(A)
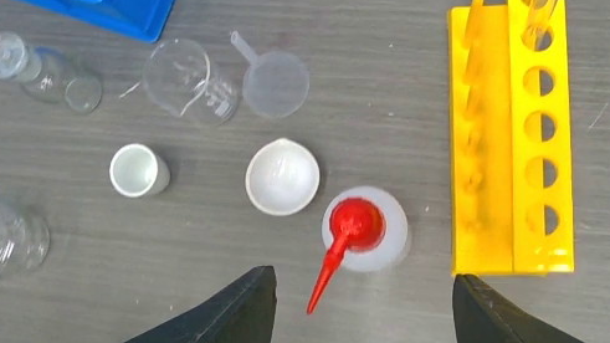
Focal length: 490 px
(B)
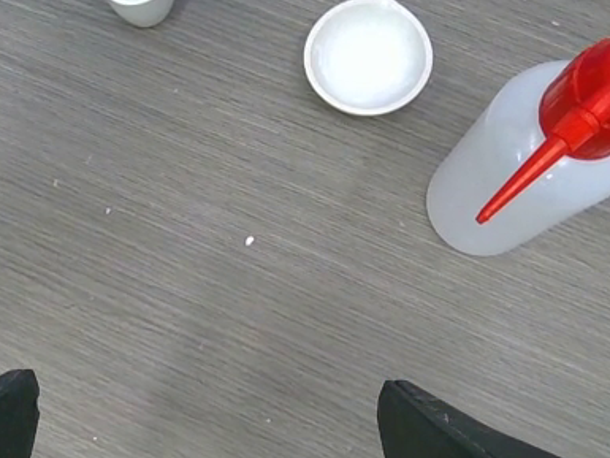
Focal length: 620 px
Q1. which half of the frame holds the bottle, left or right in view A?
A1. left

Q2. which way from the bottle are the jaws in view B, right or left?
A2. left

